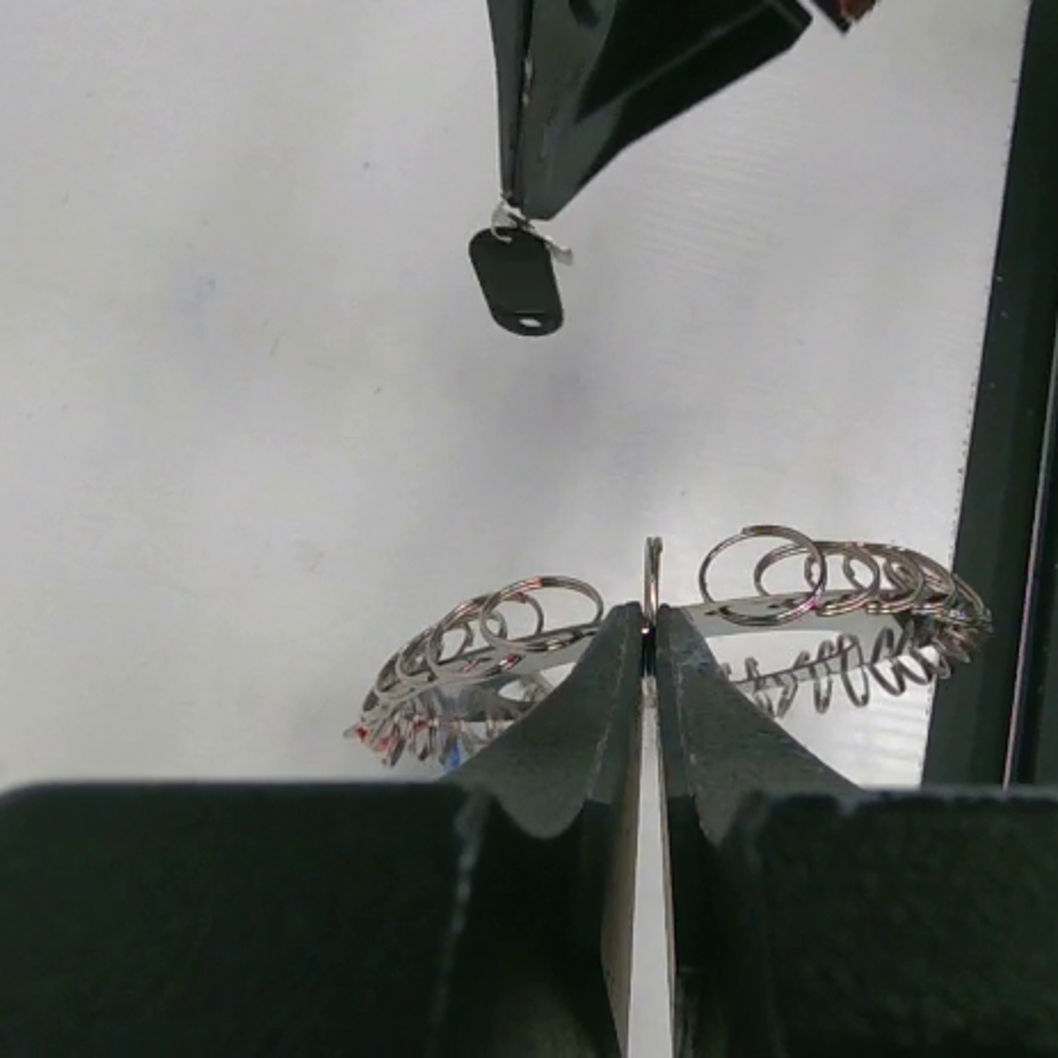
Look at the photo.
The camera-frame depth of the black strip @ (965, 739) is 0.319 m.
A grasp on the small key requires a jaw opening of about 0.020 m.
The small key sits 0.240 m from the camera.
